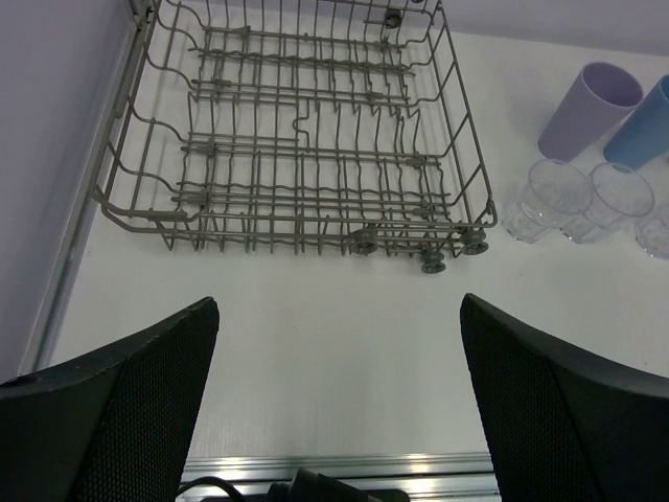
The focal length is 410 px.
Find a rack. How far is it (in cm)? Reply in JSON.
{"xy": [305, 126], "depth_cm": 59.7}
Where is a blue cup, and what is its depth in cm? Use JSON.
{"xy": [640, 141], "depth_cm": 59.0}
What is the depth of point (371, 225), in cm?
43.6
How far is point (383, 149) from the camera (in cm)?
59.6
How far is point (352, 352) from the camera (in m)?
0.456
